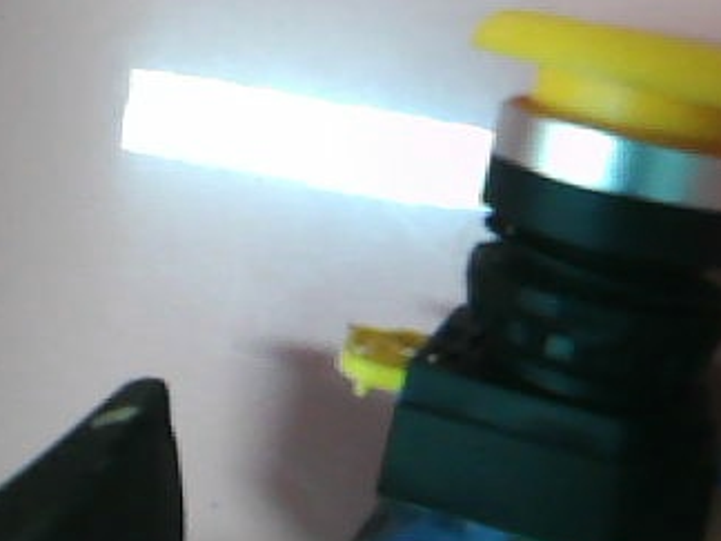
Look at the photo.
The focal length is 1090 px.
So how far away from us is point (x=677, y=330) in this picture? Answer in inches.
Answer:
4.1 inches
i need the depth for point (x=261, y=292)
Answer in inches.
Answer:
5.8 inches
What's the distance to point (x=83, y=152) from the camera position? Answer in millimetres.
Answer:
151 millimetres
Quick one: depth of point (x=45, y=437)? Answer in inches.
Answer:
6.1 inches
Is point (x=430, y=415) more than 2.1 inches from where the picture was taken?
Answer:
yes
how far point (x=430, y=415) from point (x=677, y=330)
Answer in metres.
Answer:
0.026 metres
